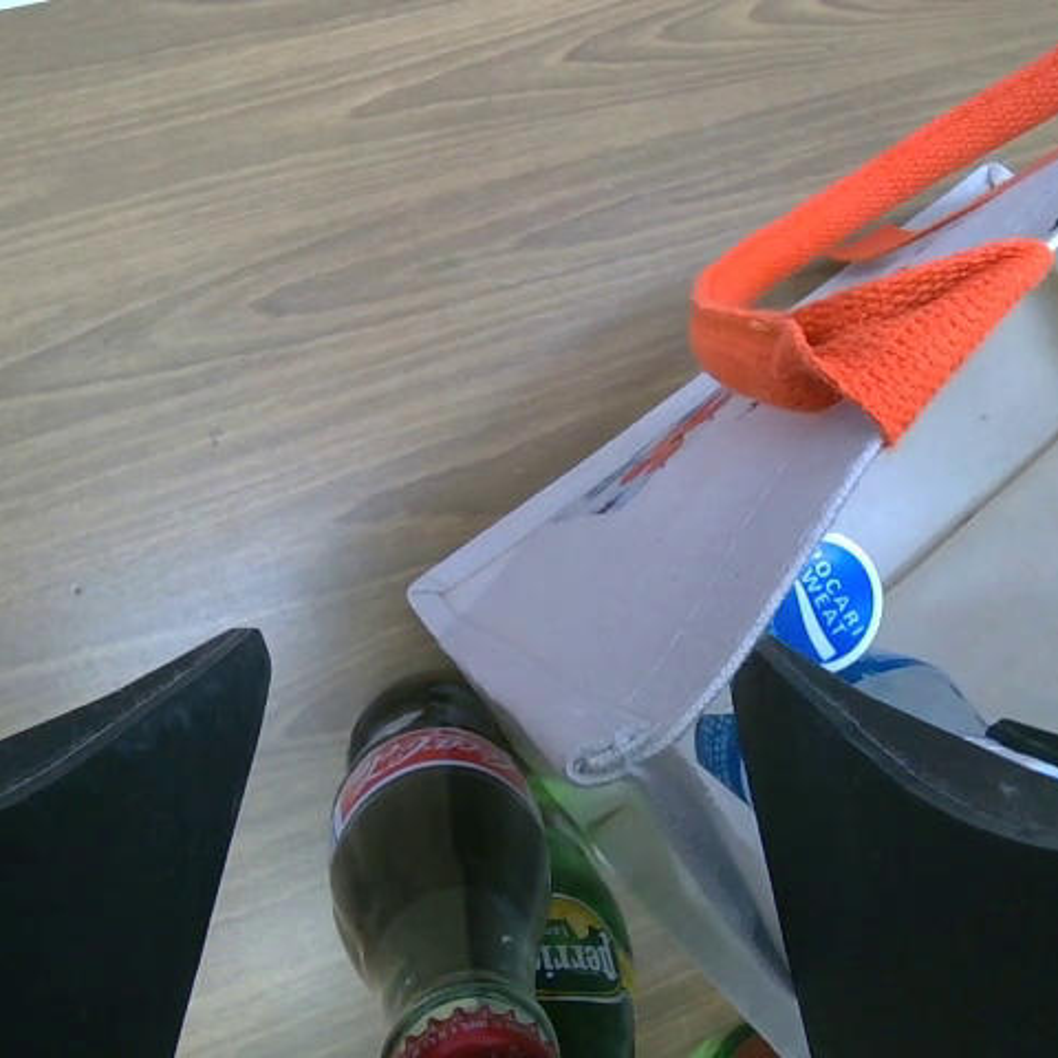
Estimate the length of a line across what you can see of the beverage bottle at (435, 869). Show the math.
Actual span ~ 5.2 cm
Edges: (331, 875), (546, 863)
Span in pixels = sqrt((546 - 331)**2 + (875 - 863)**2) = 215 px
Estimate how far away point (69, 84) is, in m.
0.34
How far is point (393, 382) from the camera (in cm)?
36.2
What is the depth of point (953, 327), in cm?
11.9
